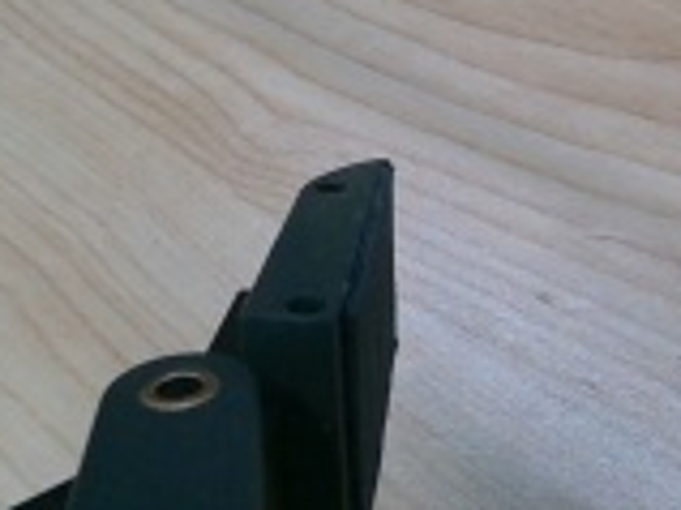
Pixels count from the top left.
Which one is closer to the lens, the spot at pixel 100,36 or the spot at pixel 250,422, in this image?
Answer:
spot at pixel 250,422
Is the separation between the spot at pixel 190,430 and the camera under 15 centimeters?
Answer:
yes
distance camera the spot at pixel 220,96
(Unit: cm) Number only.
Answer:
18.5
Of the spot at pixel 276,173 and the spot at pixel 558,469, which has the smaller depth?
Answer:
spot at pixel 558,469
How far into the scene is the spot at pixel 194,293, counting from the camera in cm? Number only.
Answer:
15.9
